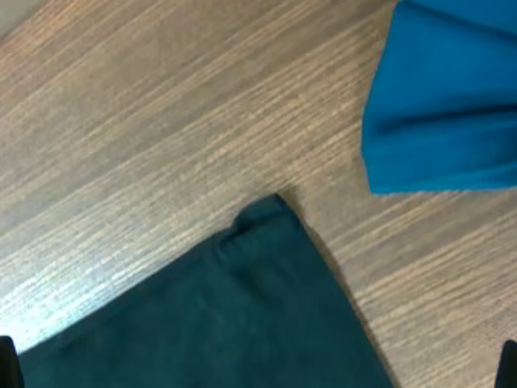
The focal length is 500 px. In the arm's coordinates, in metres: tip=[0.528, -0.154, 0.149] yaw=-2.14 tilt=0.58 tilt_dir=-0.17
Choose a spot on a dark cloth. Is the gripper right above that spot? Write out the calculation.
Dark cloth: pixel (221, 365)
Where the gripper would land: (348, 283)
Gap right in the image ≈ -0.066 m
Gap up in the image ≈ -0.045 m
Image right, in the arm's axes = (cos(yaw), sin(yaw)) = (cos(-2.14), sin(-2.14)) = (-0.539, -0.842)
Image up, in the arm's axes = (-sin(yaw), cos(yaw)) = (0.842, -0.539)
Move = gap right × image right + gap up × image up = -0.066 × (-0.539, -0.842) + (-0.045) × (0.842, -0.539) = (-0.002, 0.080) m
New position = tip + move = (0.528, -0.154) + (-0.002, 0.080) = (0.526, -0.074) m
Distance to move = √((-0.002)² + 0.080²) = 0.080 m
Lined up (within 0.02 m)? 0.080 ≥ 0.02, so no
